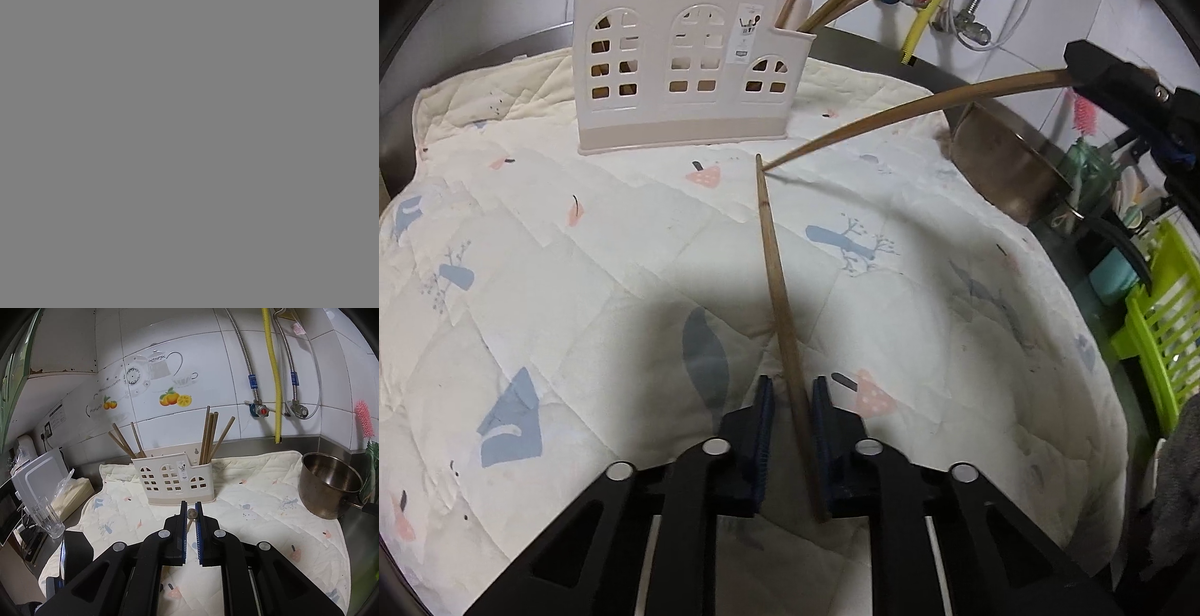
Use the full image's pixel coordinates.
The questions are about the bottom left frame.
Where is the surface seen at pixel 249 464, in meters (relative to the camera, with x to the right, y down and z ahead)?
(0.184, -0.013, 0.420)

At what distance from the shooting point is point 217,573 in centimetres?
18.9

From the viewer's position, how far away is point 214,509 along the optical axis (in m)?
0.336

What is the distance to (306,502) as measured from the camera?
0.248 m

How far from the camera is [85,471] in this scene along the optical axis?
22.32 inches

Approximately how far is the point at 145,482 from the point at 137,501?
92 mm

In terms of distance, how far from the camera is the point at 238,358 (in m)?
0.319

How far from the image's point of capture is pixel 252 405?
367 millimetres

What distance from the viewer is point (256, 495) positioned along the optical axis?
0.347m

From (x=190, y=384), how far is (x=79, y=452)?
59.3cm

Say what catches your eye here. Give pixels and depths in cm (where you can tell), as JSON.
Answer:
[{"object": "cream utensil holder", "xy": [175, 483], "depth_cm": 35.1}, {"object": "steel pot", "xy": [329, 483]}, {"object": "clear glass", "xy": [47, 516]}, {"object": "bagged box", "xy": [73, 493], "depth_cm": 45.4}, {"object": "yellow hose", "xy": [276, 379], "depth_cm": 29.7}]

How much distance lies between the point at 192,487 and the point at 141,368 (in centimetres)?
40.2

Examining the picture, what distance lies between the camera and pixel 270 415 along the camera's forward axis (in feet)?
1.244

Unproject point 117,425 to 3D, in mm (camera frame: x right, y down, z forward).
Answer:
(-262, -160, 473)

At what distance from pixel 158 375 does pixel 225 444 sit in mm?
300

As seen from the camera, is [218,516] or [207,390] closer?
[218,516]

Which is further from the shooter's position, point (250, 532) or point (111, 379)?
point (111, 379)

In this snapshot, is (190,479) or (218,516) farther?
(190,479)
